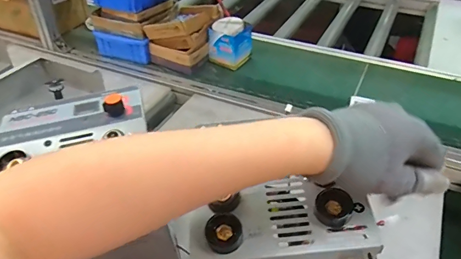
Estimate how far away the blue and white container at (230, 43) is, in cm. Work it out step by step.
Opposite edges: (231, 16), (231, 70)
Physical size ≈ 15.3 cm
Size in pixels = 70 − 16 = 54 px
Focal length ≈ 390 px
Depth = focal length × physical size ÷ size in pixels = 390 × 15.3 ÷ 54 = 110.5 cm
